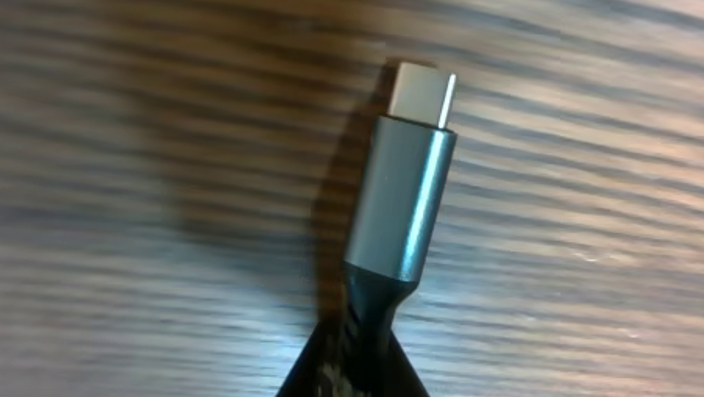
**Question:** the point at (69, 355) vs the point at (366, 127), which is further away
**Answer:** the point at (69, 355)

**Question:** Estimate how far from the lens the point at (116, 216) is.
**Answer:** roughly 0.082 metres

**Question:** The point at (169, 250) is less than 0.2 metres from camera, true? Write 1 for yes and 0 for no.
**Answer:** 1

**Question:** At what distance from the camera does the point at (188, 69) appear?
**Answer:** roughly 0.068 metres

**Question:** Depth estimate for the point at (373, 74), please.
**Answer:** roughly 0.069 metres

